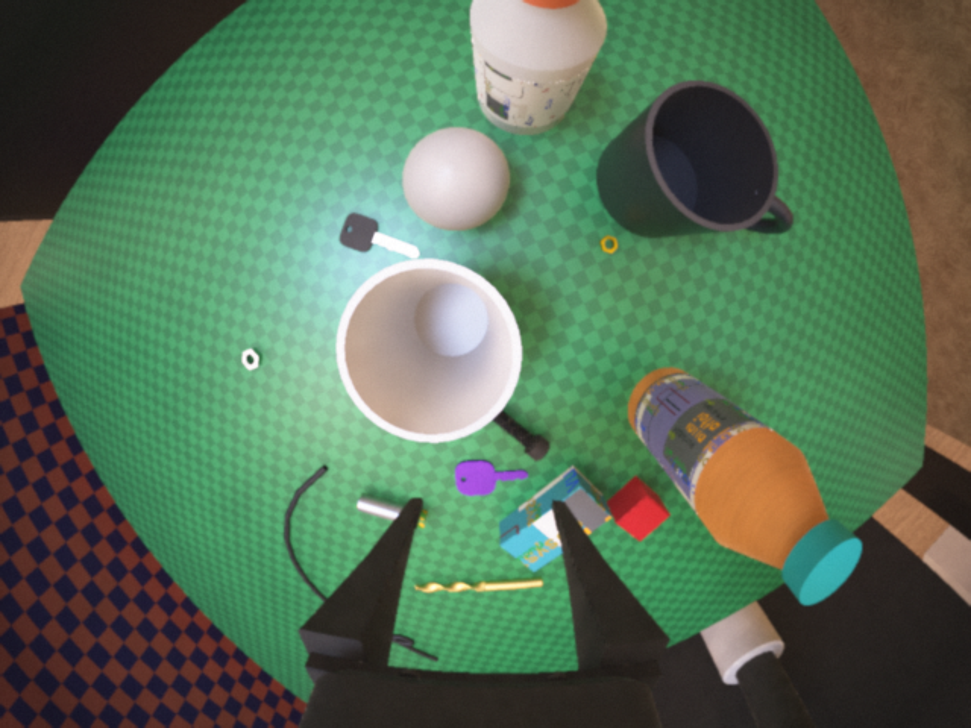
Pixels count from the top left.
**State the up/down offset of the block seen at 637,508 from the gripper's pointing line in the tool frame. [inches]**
2.2 down

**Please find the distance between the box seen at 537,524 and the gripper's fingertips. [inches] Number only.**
3.9

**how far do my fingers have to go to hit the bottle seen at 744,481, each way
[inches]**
4.0 to the right, 0.9 up and 1.2 back

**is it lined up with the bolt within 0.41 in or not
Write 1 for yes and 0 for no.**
0

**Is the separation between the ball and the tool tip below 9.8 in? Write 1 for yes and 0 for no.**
1

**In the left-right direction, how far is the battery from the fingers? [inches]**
2.9 to the left

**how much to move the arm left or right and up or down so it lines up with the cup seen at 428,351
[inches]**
1.5 to the left and 1.9 up

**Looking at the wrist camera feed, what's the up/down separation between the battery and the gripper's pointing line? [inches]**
2.6 down

